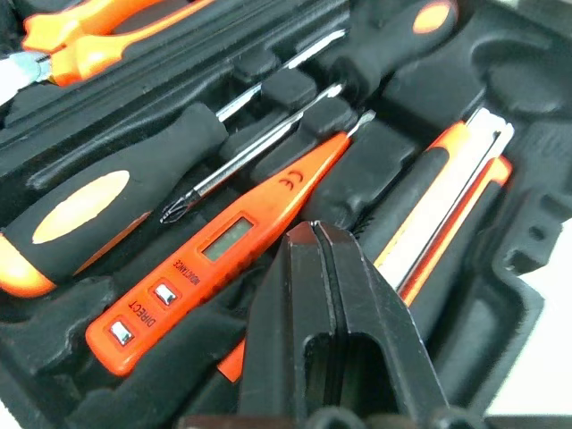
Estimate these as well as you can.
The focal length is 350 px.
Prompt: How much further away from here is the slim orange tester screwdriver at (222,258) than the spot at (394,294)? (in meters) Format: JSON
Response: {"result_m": 0.031}

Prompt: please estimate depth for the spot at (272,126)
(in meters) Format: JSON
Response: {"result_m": 0.129}

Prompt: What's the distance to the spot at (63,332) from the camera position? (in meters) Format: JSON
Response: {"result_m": 0.089}

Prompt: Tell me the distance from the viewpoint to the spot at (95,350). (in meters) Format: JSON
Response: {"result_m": 0.086}

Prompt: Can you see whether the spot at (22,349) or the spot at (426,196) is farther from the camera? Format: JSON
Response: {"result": "spot at (426,196)"}

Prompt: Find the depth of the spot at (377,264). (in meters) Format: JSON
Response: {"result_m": 0.102}

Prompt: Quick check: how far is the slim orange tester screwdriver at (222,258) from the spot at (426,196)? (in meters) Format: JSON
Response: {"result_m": 0.068}

